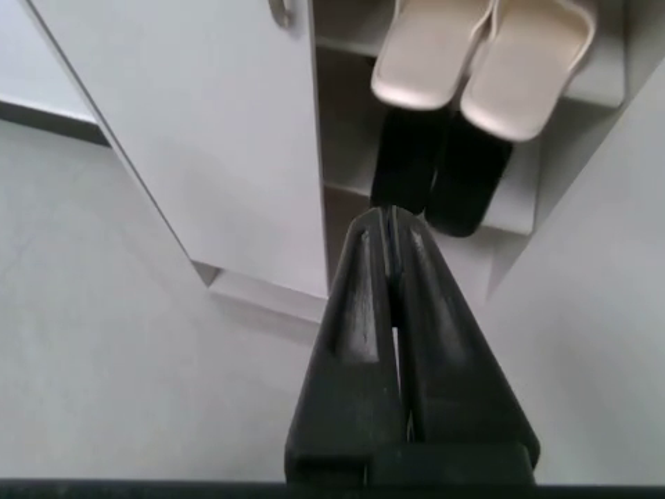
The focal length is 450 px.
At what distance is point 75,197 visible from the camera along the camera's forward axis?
115.2 centimetres

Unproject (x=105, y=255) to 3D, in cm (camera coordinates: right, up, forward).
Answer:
(-53.2, -1.5, 108.8)

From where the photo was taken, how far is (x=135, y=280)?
1045mm

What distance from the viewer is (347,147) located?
710mm

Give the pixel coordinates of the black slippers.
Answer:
(441,175)

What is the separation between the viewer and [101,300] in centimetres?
102.6

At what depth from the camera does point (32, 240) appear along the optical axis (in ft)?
3.71

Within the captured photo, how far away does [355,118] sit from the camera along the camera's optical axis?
725 millimetres

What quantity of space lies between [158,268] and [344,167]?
57.7cm

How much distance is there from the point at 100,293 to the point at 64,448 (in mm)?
323

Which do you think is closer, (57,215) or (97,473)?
(97,473)

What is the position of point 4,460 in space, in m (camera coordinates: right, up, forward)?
(-0.617, -0.399, 0.879)

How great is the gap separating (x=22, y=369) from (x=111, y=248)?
30.7 centimetres

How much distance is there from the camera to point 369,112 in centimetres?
71.4

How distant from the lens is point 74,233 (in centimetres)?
112.5

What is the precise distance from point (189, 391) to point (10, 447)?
34.4cm
